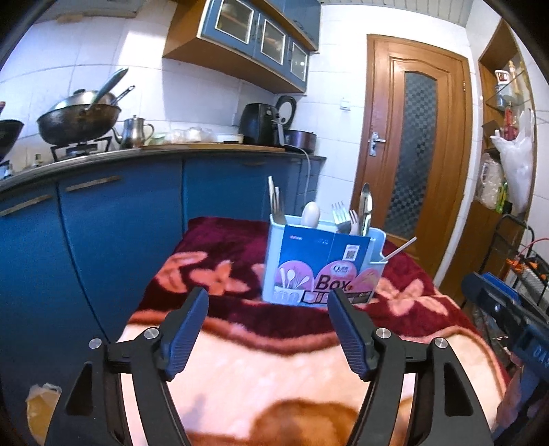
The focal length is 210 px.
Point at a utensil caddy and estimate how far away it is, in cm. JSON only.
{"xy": [307, 262], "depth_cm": 27.6}
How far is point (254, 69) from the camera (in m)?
1.01
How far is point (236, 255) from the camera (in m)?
0.41
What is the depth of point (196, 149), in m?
0.58
